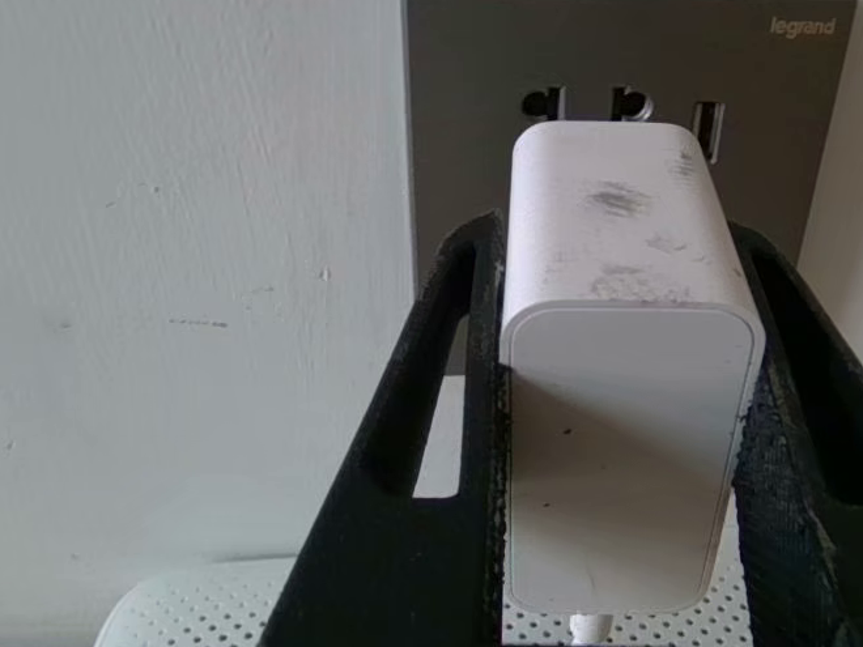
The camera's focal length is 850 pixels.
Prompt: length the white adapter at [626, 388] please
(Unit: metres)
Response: roughly 0.072m

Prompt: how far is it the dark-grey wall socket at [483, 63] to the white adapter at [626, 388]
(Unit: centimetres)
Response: roughly 8.6cm

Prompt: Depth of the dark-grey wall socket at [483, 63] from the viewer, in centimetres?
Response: roughly 16.3cm

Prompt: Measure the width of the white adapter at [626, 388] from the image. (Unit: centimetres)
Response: roughly 2.9cm

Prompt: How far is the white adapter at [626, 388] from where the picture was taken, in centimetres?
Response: roughly 10.0cm

